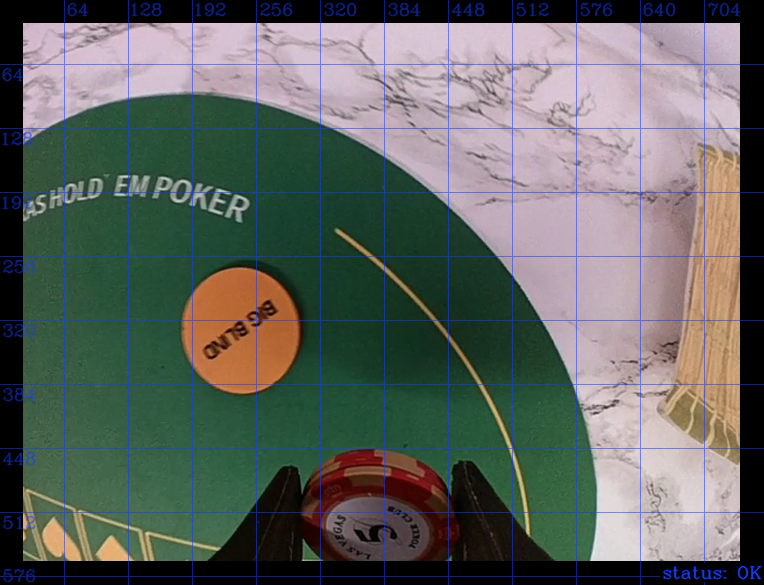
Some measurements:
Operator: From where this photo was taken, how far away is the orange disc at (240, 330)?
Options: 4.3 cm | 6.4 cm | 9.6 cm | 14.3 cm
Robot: 14.3 cm
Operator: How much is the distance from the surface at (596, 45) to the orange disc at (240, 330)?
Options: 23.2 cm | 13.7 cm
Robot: 23.2 cm
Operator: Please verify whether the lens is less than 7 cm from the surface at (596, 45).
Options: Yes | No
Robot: No
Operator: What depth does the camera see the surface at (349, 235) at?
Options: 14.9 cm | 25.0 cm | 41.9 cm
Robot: 14.9 cm
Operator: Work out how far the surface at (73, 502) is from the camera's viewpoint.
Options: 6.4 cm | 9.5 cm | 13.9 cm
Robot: 13.9 cm
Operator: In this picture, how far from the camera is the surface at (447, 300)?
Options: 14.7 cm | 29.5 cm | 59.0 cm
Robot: 14.7 cm
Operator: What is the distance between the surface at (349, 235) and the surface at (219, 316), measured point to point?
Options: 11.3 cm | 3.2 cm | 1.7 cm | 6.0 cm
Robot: 6.0 cm
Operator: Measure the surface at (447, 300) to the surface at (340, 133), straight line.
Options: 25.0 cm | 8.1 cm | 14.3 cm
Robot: 8.1 cm
